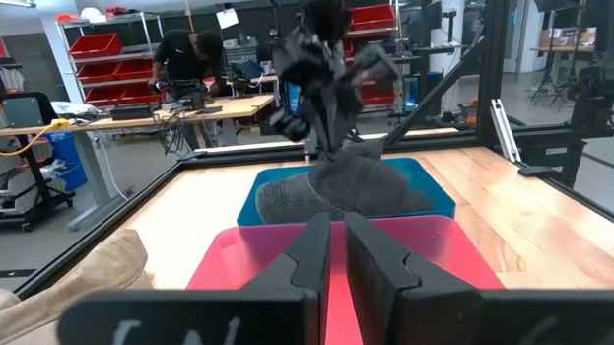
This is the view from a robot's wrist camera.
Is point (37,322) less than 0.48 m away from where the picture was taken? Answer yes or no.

Yes.

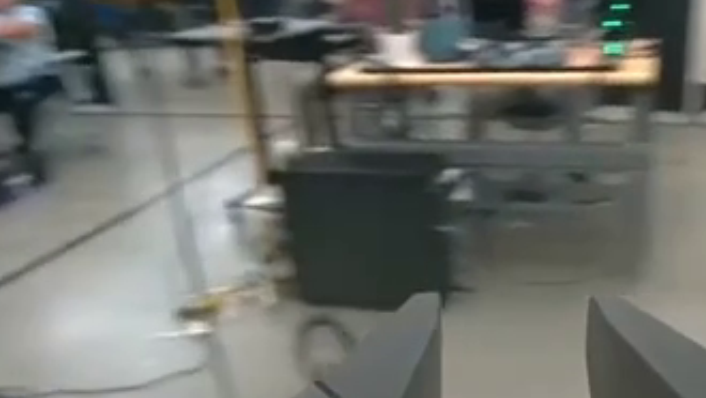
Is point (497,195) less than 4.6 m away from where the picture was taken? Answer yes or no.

Yes.

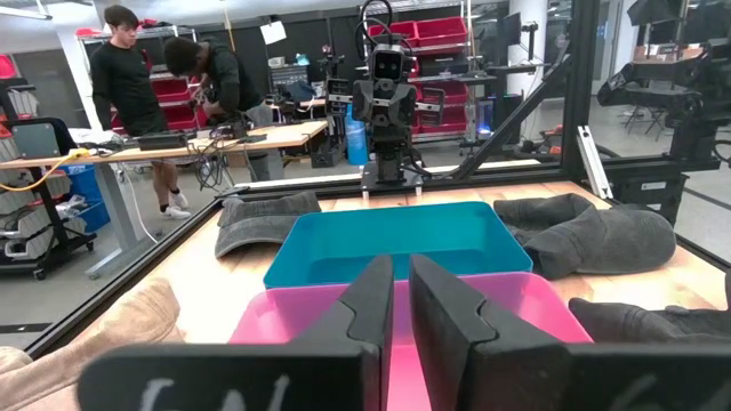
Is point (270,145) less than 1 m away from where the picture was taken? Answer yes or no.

No.

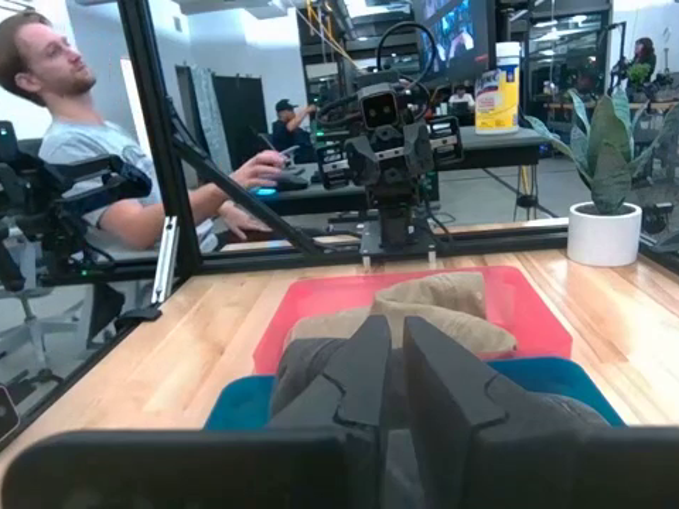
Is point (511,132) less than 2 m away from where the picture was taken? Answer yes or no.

Yes.

